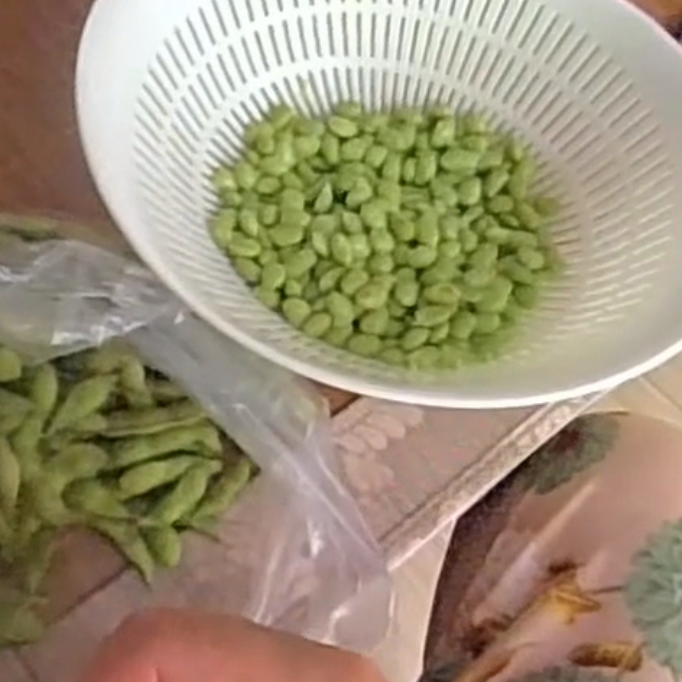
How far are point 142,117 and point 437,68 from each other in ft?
0.54

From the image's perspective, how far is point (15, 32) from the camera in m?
0.54

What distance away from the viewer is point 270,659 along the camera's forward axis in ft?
0.74

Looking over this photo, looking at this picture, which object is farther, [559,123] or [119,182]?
[559,123]

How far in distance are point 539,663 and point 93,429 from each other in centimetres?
21.6

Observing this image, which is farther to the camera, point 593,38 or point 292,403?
point 593,38

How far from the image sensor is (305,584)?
1.323 feet

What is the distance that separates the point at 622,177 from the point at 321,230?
0.15 m

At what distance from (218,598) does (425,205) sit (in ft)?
0.67

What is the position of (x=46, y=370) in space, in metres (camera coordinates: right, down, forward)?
(-0.117, 0.012, 0.389)

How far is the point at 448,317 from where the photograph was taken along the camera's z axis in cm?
44.0

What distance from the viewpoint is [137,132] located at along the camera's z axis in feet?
1.43

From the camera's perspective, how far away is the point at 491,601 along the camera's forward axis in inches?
18.16

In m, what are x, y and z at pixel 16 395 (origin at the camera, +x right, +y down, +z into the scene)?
(-0.129, 0.022, 0.388)

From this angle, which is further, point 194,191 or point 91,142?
point 194,191

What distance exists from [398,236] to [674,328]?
13.5 centimetres

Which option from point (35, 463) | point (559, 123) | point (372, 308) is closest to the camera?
point (35, 463)

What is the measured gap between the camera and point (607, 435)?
1.583 ft

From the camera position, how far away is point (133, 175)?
0.42 m

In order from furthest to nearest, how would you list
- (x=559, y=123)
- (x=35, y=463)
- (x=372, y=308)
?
(x=559, y=123)
(x=372, y=308)
(x=35, y=463)

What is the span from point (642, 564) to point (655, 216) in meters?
0.15

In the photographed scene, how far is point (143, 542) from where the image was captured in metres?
0.41

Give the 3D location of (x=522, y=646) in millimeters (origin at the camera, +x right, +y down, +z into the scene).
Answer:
(79, 134, 440)
